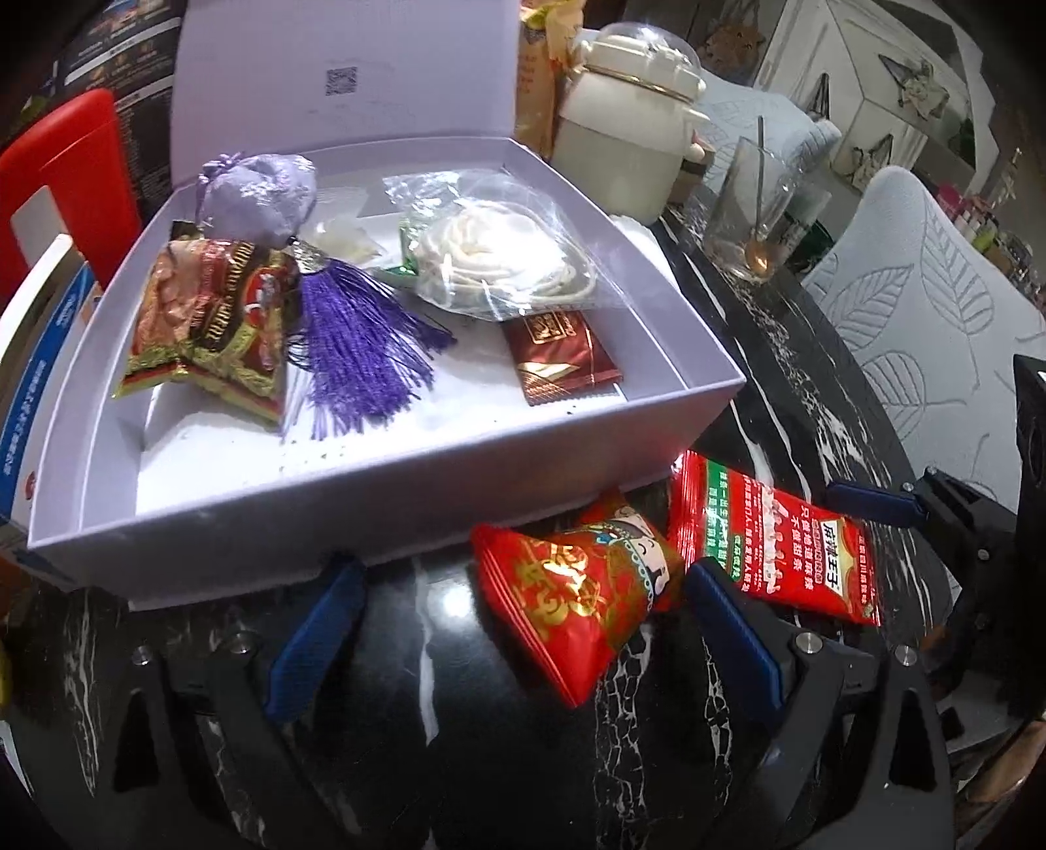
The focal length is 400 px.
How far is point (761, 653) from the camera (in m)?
0.066
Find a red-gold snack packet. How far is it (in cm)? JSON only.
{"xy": [589, 595], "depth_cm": 9.2}
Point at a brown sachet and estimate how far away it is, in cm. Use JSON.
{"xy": [563, 357], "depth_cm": 16.5}
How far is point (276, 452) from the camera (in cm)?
12.8
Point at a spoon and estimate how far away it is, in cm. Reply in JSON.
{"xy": [759, 210], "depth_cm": 22.8}
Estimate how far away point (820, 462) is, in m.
0.183
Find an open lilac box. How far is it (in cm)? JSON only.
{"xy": [406, 458], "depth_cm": 7.6}
